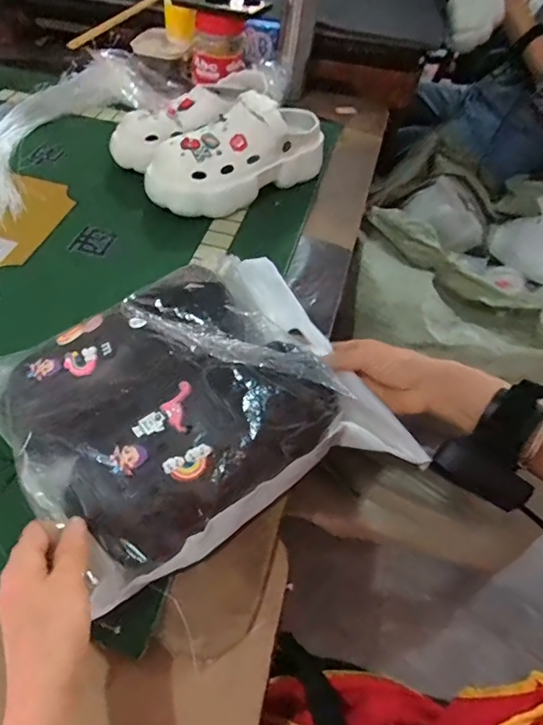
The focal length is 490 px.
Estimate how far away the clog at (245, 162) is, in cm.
69.5
